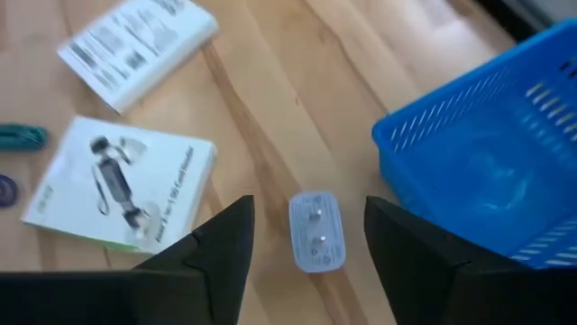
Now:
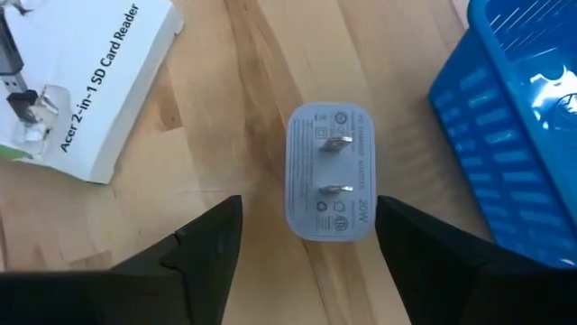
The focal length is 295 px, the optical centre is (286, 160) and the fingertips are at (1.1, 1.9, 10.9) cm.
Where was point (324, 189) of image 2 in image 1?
[314, 240]
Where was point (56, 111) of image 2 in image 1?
[149, 217]
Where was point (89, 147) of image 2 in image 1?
[173, 237]
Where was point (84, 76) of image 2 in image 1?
[165, 194]
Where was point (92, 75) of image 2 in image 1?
[170, 193]
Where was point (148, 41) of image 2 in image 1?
[201, 167]
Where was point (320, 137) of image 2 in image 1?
[307, 211]
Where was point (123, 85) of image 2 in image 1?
[188, 196]
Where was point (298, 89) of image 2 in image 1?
[296, 180]
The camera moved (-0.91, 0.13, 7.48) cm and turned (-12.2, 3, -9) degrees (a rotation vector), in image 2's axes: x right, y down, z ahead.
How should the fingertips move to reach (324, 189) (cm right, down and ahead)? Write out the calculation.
Same point in image 1: (314, 240)
Lens distortion: small
With the camera's turn undone = (314, 240) rotated by (12.2, -3, 9) degrees = (290, 177)
Shift in x = 290 - 324 = -34 px
Pixels from centre = 290 - 286 = 4 px
Depth = (focal length * move right - pixels from centre * move ahead) / shift = (295 * (-0.91) - 4 * 7.48) / (-34) = (-268.45 - 29.92) / (-34) = -298.37 / (-34) = 8.8 cm
Right of the camera = (x - centre x) * depth / focal length = (324 - 286) * 8.8 / 295 = 1.1 cm
Down from the camera = (y - centre y) * depth / focal length = (189 - 160) * 8.8 / 295 = 0.9 cm
Offset = (right, down, depth) - fingertips = (1.1, 0.9, 8.8) - (1.1, 1.9, 10.9) = (0.0, -1.0, -2.1) cm
Is that point where the fingertips would close? maybe
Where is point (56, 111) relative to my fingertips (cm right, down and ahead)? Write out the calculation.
Same point in image 1: (149, 217)
Lens distortion: small
With the camera's turn undone = (149, 217) rotated by (12.2, -3, 9) degrees = (129, 131)
Shift in x = 129 - 56 = 73 px
Pixels from centre = 129 - 286 = -157 px
Depth = (focal length * move right - pixels from centre * move ahead) / shift = (295 * (-0.91) - (-157) * 7.48) / 73 = (-268.45 - (-1174.36)) / 73 = 905.91 / 73 = 12.4 cm
Right of the camera = (x - centre x) * depth / focal length = (56 - 286) * 12.4 / 295 = -9.7 cm
Down from the camera = (y - centre y) * depth / focal length = (111 - 160) * 12.4 / 295 = -2.1 cm
Offset = (right, down, depth) - fingertips = (-9.7, -2.1, 12.4) - (1.1, 1.9, 10.9) = (-10.8, -4.0, 1.5) cm
Is that point where the fingertips would close? no
